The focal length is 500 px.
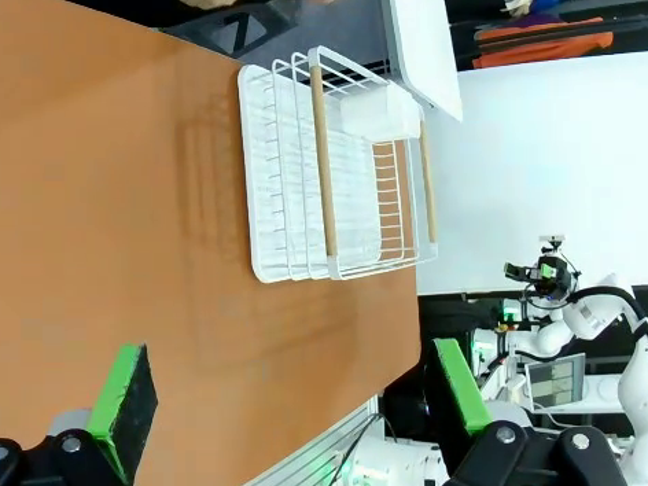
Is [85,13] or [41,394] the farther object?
[85,13]

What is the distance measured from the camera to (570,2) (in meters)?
2.445

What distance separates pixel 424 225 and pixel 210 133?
1449 mm

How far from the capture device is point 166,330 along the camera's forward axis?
1.741ft

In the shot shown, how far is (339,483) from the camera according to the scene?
0.988 metres

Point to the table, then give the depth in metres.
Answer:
(11, 195), 0.378 metres

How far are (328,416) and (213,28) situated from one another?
1.429 m

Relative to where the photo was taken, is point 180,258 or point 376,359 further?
point 376,359

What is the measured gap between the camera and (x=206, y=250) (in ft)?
1.970

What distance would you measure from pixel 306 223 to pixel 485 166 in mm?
1419

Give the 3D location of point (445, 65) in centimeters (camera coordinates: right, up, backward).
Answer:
(40.8, 57.8, -153.8)

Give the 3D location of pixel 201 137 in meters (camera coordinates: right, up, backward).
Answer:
(-0.154, 0.132, -0.604)

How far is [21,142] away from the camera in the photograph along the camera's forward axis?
388 mm

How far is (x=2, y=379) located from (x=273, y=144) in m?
0.506

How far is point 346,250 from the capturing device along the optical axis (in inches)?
35.83

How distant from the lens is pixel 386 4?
1209 millimetres

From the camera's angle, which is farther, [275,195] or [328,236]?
[275,195]

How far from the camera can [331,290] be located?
86.5 cm
